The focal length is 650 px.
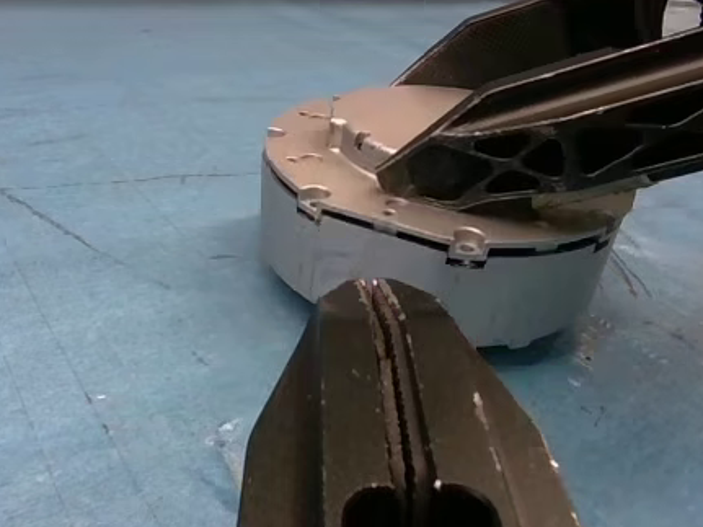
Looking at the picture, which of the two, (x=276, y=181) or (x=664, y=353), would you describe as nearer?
(x=276, y=181)

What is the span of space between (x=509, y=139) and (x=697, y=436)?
83mm

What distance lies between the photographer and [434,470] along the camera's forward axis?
0.203 ft

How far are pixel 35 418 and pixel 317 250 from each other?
67mm

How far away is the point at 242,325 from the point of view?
0.515ft

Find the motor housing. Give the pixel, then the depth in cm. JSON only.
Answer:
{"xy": [433, 214], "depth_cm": 13.9}

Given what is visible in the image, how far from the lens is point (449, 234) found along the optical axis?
0.438ft

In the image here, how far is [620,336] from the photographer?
0.178 m

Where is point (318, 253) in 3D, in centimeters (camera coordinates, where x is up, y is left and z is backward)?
(0.2, 0.8, -14.6)

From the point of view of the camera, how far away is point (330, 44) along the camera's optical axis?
1.502 ft

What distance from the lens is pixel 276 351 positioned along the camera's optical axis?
0.150 m

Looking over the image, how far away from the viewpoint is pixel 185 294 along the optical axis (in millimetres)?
164

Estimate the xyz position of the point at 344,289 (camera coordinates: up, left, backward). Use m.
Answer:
(-0.004, 0.001, -0.094)

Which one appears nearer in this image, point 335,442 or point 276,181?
point 335,442

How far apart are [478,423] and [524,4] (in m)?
0.139

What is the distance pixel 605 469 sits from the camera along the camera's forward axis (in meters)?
0.134

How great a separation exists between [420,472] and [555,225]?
0.091 metres
